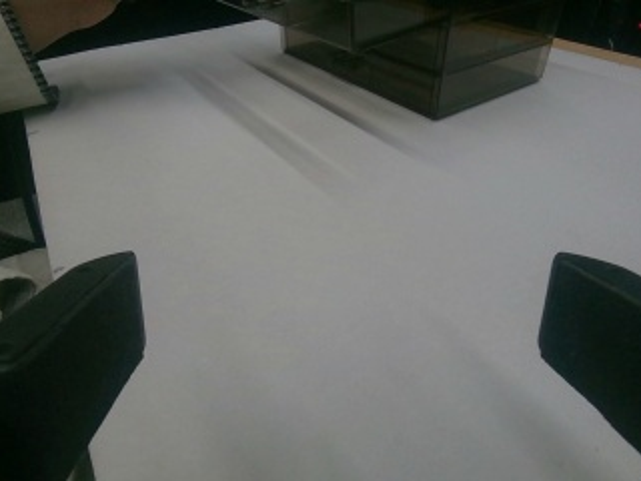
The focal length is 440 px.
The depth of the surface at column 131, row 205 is 26 cm.
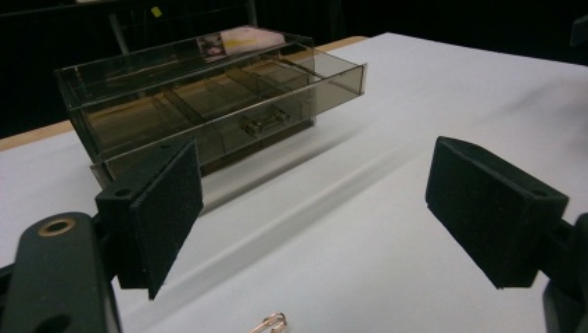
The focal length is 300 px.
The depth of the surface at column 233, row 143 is 22 cm.
